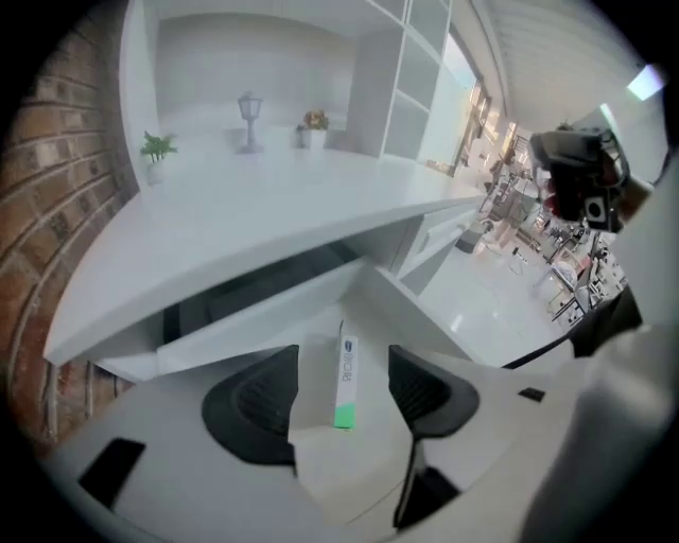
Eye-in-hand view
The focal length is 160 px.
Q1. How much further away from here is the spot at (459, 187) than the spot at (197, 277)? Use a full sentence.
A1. Relative to the spot at (197, 277), the spot at (459, 187) is further back by 31.4 cm.

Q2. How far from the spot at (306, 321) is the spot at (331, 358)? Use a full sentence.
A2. In the real scene, the spot at (331, 358) and the spot at (306, 321) are separated by 7.9 cm, point to point.

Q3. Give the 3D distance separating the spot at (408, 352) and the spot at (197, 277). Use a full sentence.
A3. The estimated distance from the spot at (197, 277) to the spot at (408, 352) is 11.8 cm.

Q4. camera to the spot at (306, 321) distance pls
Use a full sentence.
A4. The photo places the spot at (306, 321) at a depth of 27.6 cm.

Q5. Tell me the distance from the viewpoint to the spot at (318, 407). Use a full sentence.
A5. The spot at (318, 407) sits 18.4 cm from the camera.

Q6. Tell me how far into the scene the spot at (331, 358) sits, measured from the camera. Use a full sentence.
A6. In this image, the depth of the spot at (331, 358) is roughly 23.8 cm.

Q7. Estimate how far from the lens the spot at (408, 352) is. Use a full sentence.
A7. The photo places the spot at (408, 352) at a depth of 7.3 cm.

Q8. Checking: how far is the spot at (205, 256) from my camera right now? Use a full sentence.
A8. From the viewpoint of this photo, the spot at (205, 256) is 7.6 cm away.

